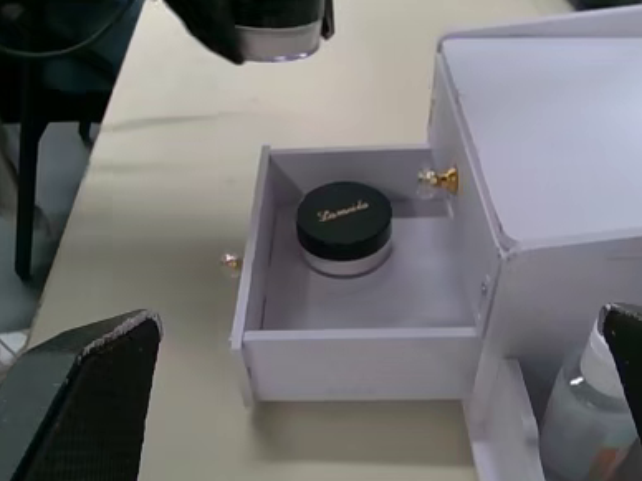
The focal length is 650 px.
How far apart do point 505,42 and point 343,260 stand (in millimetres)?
139

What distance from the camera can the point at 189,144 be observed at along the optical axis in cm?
48.6

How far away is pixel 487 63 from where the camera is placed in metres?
0.319

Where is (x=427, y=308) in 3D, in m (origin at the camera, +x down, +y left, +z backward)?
(0.036, -0.056, -0.340)

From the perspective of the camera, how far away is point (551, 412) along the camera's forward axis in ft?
0.770

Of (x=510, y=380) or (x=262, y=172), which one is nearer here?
(x=510, y=380)

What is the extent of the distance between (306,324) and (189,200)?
5.72 inches

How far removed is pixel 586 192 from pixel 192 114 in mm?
345

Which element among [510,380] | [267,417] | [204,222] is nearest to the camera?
[510,380]

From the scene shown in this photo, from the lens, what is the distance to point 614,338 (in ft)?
0.302

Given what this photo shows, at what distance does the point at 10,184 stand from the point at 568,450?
4.302 ft

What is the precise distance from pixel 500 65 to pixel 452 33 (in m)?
0.035

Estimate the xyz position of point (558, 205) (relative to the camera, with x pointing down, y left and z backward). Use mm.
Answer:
(-13, -87, -238)

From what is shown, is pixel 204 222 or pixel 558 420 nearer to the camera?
pixel 558 420

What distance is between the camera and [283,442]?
306mm

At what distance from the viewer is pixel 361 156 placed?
0.375 metres

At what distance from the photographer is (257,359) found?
0.290 m

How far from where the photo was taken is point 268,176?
0.372m

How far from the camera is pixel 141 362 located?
0.092 metres

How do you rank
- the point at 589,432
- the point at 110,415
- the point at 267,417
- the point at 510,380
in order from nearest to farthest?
the point at 110,415, the point at 589,432, the point at 510,380, the point at 267,417

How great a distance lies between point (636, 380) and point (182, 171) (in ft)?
1.322

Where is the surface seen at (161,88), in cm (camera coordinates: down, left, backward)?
(-12.5, 13.1, -54.6)
